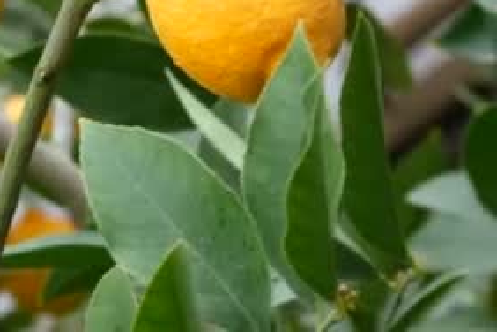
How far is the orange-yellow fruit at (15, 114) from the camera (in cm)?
169.7
